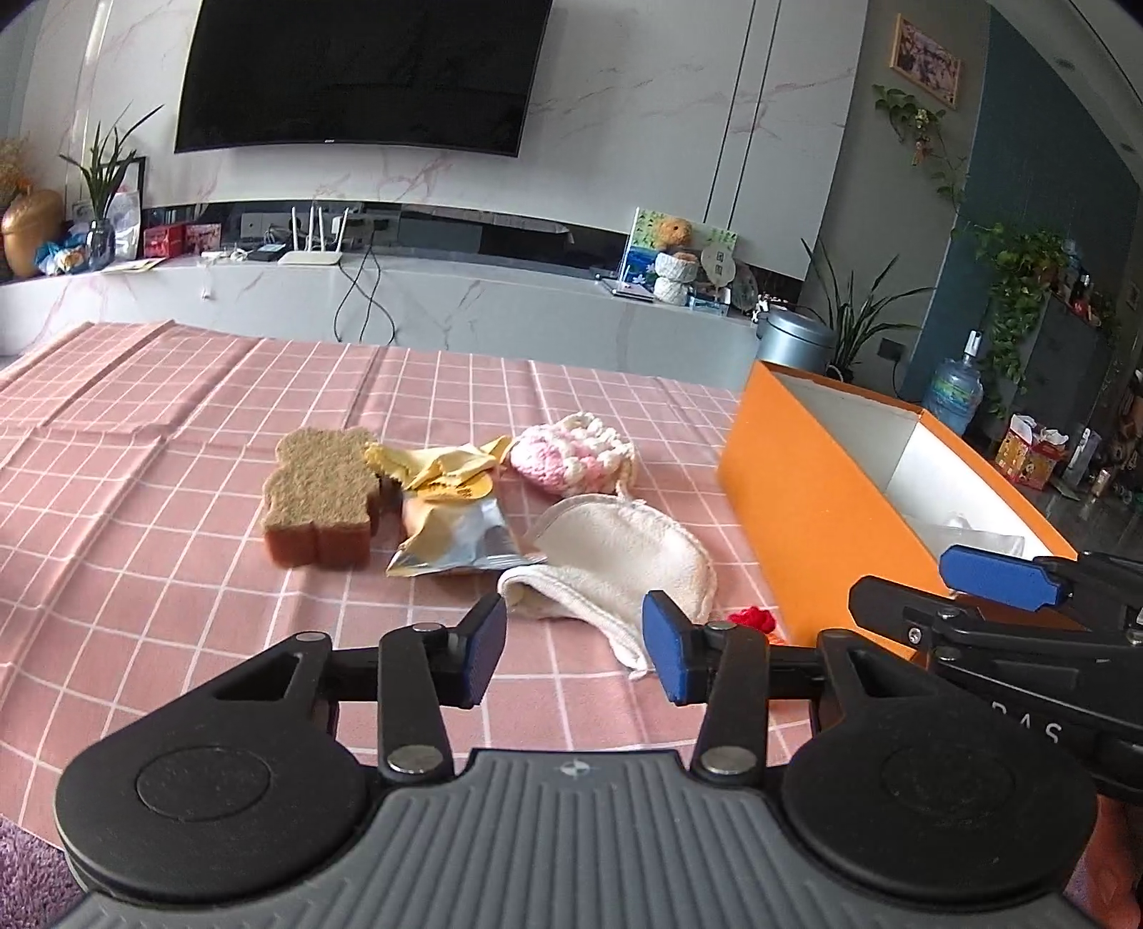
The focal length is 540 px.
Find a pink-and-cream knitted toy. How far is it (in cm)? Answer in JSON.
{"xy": [573, 456], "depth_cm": 40.4}
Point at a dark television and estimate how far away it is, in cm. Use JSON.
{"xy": [394, 72], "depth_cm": 121.1}
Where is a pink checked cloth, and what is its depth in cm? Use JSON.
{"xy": [141, 585], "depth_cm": 23.4}
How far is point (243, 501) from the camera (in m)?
0.322
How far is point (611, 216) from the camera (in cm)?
168.4
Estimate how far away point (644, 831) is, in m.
0.050
